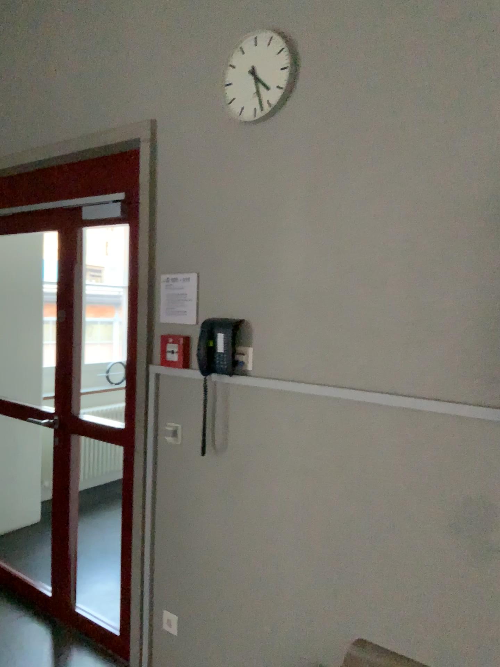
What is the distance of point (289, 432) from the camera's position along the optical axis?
2.00 metres

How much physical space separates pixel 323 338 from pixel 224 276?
50 cm

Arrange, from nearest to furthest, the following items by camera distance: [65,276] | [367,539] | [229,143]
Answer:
[367,539] → [229,143] → [65,276]

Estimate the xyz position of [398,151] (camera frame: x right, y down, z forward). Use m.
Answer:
(0.46, -0.54, 1.72)

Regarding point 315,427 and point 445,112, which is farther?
point 315,427

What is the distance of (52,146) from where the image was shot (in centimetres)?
286

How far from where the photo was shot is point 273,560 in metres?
2.05

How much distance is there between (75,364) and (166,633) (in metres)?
1.35

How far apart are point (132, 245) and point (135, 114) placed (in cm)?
58

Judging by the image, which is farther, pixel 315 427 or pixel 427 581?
pixel 315 427

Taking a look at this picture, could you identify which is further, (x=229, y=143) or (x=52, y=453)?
(x=52, y=453)

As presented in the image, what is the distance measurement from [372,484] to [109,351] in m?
3.05

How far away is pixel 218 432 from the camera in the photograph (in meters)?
2.20

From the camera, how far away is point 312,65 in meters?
1.91

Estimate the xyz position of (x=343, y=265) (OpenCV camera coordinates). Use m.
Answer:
(0.32, -0.20, 1.85)

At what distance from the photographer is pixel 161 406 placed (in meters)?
2.39

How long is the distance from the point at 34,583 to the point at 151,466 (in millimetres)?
1306

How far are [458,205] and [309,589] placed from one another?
1.37m

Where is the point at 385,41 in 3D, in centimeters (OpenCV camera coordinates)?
(43, -89, 174)

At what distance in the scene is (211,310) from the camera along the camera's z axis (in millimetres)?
2217

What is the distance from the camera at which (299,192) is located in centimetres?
195

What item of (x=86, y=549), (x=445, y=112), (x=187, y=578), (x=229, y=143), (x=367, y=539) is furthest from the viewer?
(x=86, y=549)

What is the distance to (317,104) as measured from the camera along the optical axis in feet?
6.22
